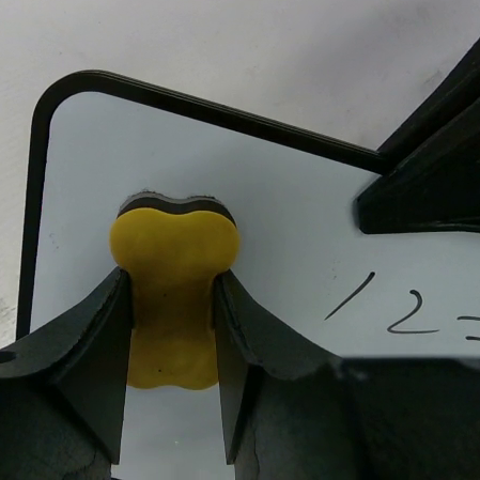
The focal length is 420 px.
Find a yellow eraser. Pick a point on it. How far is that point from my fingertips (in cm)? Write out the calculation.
Where the fingertips would meet: at (176, 276), depth ≈ 14.9 cm
Yellow eraser: at (174, 241), depth ≈ 13.1 cm
Ahead = object depth − fingertip depth = 13.1 − 14.9 = -1.8 cm
Right of the fingertips ≈ 0.0 cm
Down from the fingertips ≈ -1.3 cm
Distance = √(ahead² + right² + down²) = √((-1.8)² + 0.0² + (-1.3)²) = 2.2 cm
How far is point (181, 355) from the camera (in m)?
0.145
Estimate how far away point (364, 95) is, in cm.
30.8
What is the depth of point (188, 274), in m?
0.135
